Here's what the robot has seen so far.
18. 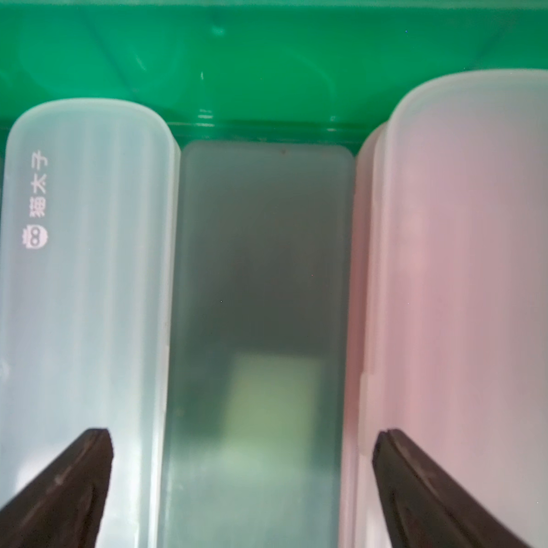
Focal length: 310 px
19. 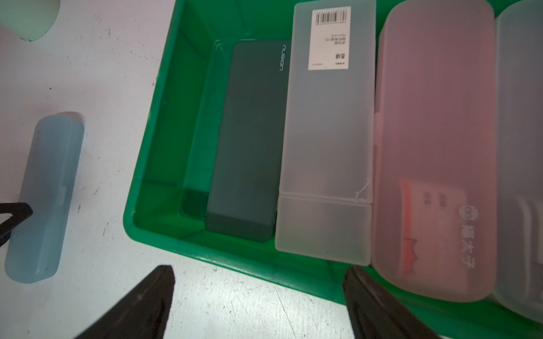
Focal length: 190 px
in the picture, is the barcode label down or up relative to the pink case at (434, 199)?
up
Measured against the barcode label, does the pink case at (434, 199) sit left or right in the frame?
right
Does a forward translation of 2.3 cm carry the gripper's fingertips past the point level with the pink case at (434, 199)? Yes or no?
No.
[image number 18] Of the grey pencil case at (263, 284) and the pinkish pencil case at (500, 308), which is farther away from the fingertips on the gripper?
pinkish pencil case
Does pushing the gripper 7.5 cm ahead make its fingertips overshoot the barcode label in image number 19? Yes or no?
No.
